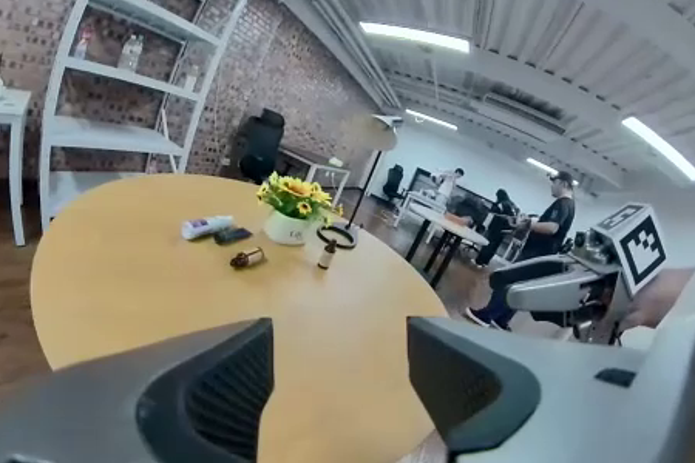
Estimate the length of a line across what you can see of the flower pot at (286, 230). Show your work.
Actual span ≈ 11.7 cm
Edge pixels: (264, 224), (306, 234)
Apparent span = √((306 - 264)² + (234 - 224)²) = 43 px
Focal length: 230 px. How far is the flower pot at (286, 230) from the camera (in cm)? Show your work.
Depth = focal length × actual span / apparent span = 230 × 11.7 / 43 = 62.6 cm
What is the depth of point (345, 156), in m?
5.299
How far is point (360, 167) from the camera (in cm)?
637.4
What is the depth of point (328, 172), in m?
5.028
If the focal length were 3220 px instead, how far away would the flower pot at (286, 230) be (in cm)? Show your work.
Depth = focal length × actual span / apparent span = 3220 × 11.7 / 43 = 876.1 cm
